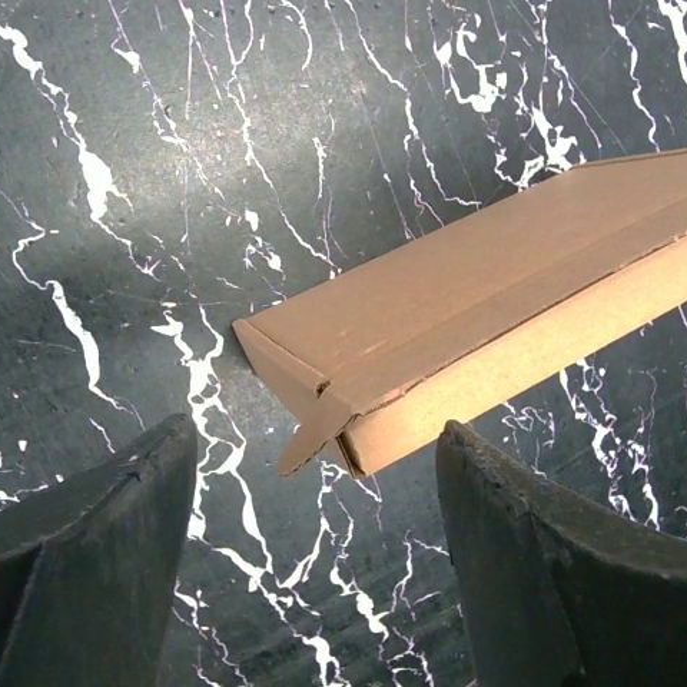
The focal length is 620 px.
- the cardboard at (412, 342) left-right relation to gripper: right
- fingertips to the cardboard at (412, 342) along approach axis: 35mm
